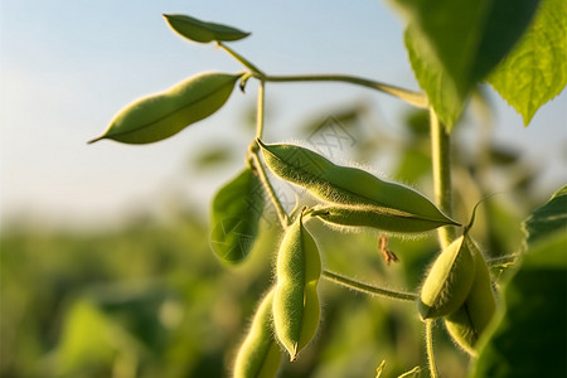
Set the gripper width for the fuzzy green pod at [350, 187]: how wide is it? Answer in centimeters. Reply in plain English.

The physical width of the fuzzy green pod at [350, 187] comes out to 1.3 cm.

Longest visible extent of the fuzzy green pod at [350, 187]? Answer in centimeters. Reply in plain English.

The longest measurement of the fuzzy green pod at [350, 187] is around 5.4 cm.

